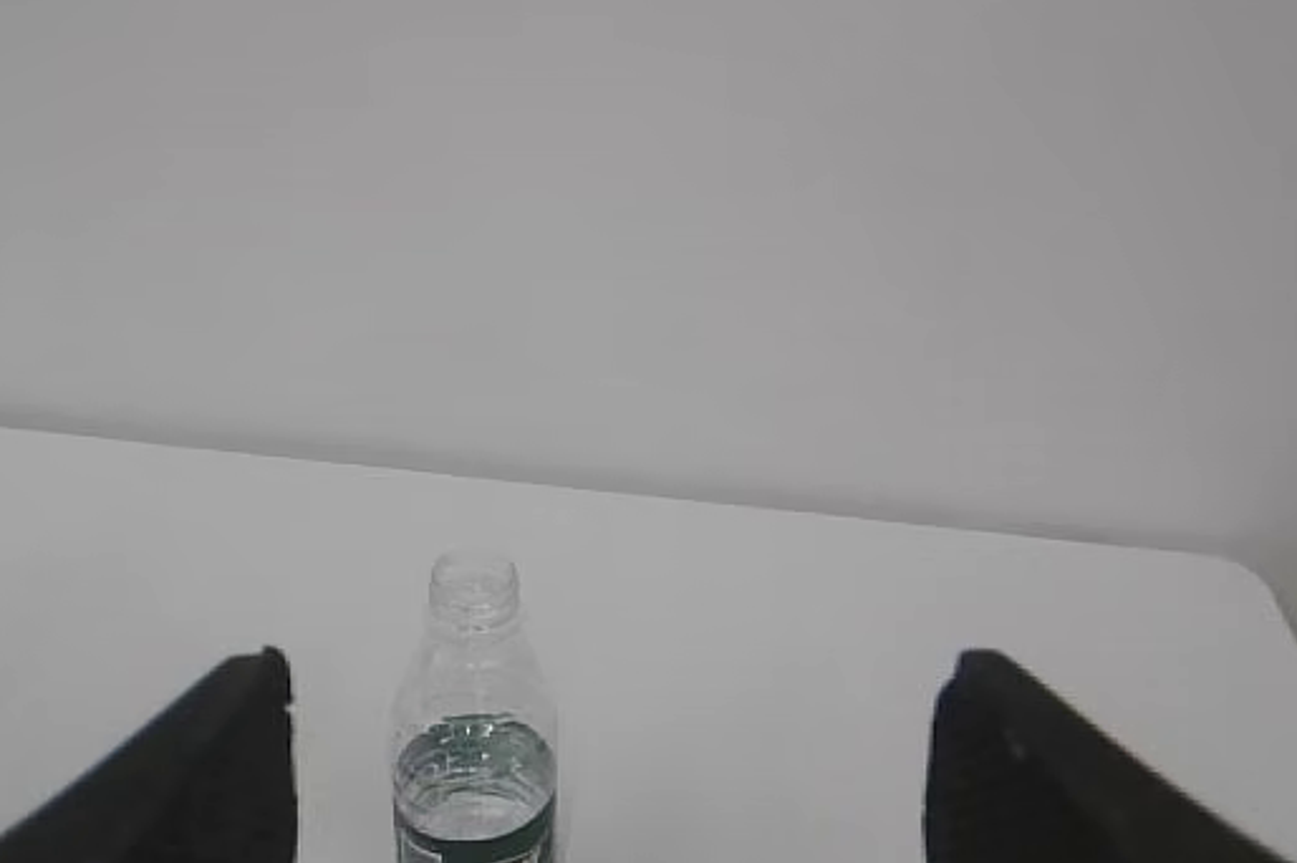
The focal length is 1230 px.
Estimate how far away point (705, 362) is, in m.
0.71
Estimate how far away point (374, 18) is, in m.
0.61
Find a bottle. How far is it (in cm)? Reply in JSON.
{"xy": [475, 715], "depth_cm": 41.8}
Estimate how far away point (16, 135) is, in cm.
68.0
